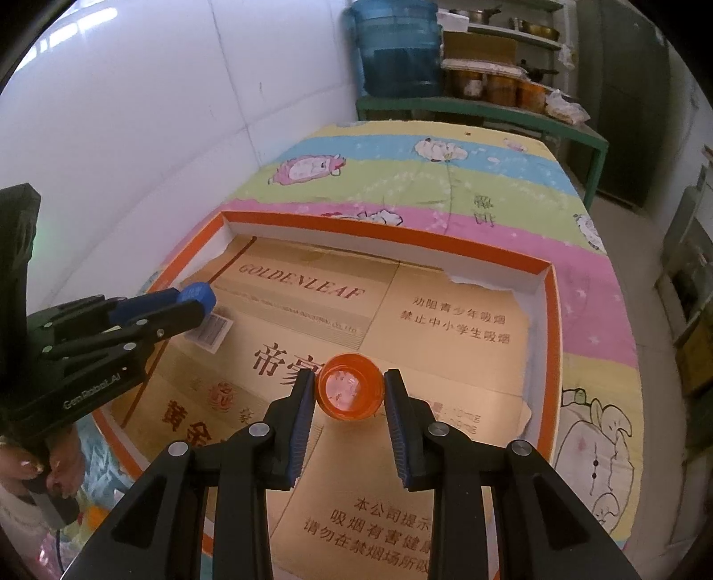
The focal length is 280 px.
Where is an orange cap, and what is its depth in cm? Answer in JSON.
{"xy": [350, 383], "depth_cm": 11.0}
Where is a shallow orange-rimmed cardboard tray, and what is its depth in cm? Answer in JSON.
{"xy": [419, 291], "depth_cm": 18.7}
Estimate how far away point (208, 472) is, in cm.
5.7
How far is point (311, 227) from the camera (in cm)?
22.1
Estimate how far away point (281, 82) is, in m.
0.39
